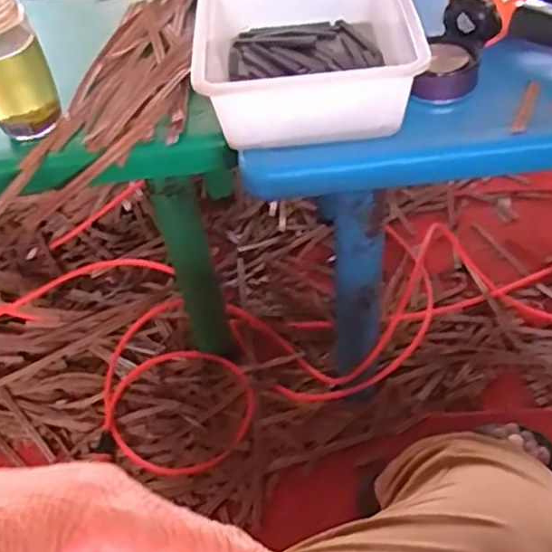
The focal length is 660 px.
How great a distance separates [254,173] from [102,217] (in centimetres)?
73.1

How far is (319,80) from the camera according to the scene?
0.571 meters

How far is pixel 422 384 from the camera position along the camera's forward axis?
1.005 m

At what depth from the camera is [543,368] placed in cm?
100.9

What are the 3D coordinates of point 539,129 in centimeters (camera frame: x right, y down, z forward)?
(24.6, -13.6, 61.5)

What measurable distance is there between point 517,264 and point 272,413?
1.708 ft

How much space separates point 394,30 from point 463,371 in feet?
1.720

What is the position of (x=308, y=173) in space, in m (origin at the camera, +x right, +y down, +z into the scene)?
(0.031, -0.097, 0.626)

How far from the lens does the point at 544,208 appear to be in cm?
124.8

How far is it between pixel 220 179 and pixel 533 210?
626 mm

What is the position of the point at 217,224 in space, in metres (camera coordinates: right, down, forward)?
(-0.116, -0.102, 1.315)

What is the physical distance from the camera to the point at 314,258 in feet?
4.124

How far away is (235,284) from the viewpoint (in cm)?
120.4

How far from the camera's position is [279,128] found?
0.612 metres

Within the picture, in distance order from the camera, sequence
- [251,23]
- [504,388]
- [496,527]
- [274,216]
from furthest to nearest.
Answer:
[274,216]
[504,388]
[251,23]
[496,527]

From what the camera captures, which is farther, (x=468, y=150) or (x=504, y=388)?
(x=504, y=388)

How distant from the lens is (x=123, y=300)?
1190 mm

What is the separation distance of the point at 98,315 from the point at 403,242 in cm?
58.7

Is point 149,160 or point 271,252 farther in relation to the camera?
point 271,252

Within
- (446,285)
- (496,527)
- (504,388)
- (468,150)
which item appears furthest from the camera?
(446,285)

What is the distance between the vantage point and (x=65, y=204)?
4.207 ft

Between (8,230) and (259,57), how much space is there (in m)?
0.753
